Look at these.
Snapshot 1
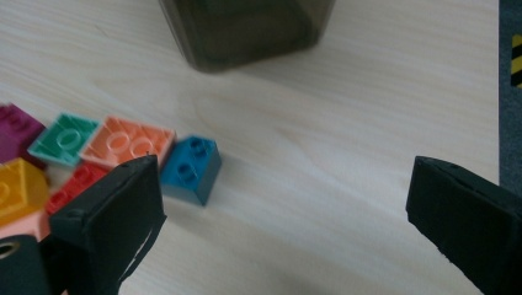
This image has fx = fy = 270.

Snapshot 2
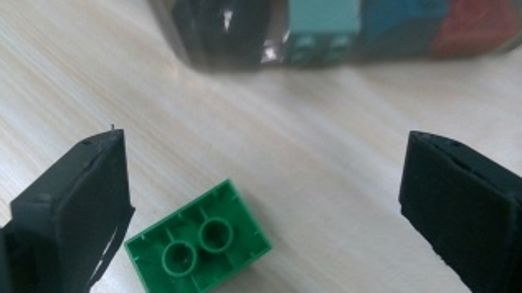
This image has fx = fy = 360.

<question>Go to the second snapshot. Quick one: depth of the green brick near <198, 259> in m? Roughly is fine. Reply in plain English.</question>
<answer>The green brick near <198, 259> sits about 0.14 metres away.</answer>
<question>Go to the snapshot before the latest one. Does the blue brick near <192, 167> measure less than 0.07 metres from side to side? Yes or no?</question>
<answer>Yes.</answer>
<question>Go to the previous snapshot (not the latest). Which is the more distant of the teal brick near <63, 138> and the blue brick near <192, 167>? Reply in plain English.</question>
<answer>That's the teal brick.</answer>
